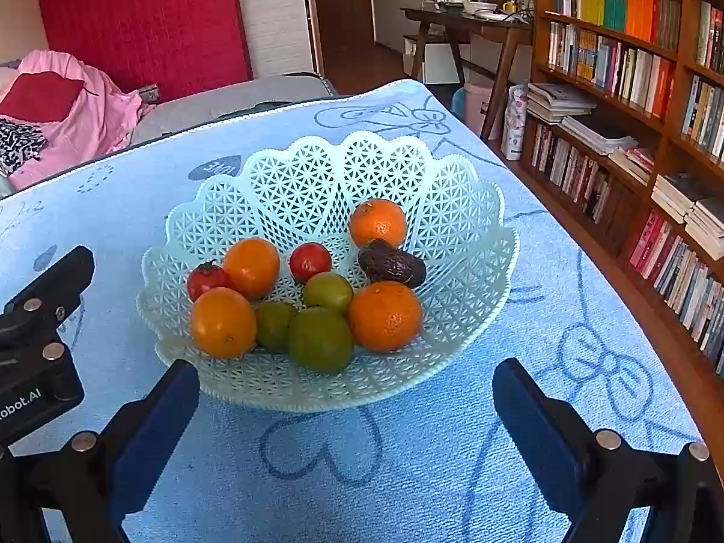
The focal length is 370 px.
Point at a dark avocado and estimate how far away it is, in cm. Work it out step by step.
Pixel: (390, 265)
Opposite edges: (358, 258), (426, 268)
Apparent span = sqrt((426 - 358)**2 + (268 - 258)**2) = 69 px
True span ~ 3.9 cm
Depth = focal length * true span / apparent span = 370 * 3.9 / 69 = 20.9 cm
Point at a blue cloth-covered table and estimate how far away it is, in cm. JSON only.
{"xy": [359, 492], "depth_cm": 14.6}
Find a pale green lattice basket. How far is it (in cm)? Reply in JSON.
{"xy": [329, 173], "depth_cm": 28.2}
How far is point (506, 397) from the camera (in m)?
0.097
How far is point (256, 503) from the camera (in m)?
0.146
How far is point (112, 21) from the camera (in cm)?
209.6
